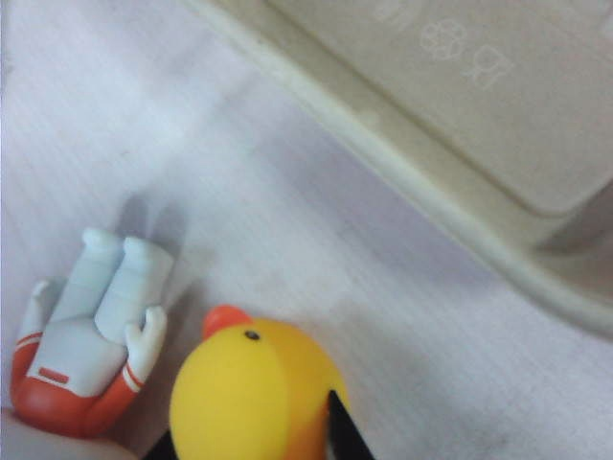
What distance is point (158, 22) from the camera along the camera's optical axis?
0.483 feet

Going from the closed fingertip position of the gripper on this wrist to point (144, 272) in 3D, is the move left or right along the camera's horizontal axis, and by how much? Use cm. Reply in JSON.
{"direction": "left", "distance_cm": 3.5}

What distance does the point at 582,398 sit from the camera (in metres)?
0.11

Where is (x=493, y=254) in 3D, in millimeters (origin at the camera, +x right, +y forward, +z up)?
(31, 75, -4)

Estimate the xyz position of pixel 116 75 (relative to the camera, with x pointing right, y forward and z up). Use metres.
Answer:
(-0.065, 0.145, 0.051)

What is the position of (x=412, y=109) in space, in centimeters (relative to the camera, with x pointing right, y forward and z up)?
(3.0, 12.9, 3.5)

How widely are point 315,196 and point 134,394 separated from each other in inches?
2.77

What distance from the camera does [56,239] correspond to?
13.5 cm

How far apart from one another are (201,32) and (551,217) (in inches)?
4.78

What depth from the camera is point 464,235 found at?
0.250ft

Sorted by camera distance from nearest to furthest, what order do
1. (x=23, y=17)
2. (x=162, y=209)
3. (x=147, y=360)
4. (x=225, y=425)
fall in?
(x=225, y=425) → (x=147, y=360) → (x=162, y=209) → (x=23, y=17)

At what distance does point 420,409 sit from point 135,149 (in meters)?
0.11

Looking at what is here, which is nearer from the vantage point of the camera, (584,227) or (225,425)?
(225,425)

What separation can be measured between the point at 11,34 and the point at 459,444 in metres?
0.19

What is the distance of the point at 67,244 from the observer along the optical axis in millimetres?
135

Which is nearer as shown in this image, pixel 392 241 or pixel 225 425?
pixel 225 425

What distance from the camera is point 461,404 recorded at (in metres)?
0.11

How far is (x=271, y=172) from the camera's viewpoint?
0.13 meters

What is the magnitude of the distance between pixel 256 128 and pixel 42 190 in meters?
0.07

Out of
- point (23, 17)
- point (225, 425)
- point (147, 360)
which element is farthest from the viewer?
point (23, 17)

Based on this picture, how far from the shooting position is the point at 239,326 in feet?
0.32

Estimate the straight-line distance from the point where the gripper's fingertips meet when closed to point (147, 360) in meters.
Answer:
0.04

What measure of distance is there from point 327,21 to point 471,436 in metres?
0.13

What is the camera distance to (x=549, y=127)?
0.12 metres

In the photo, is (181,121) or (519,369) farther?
(181,121)

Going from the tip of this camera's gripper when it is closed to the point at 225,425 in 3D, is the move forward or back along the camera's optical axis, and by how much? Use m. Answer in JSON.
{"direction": "back", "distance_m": 0.018}

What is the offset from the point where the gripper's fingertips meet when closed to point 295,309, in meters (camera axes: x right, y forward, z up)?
(0.004, 0.027, 0.015)
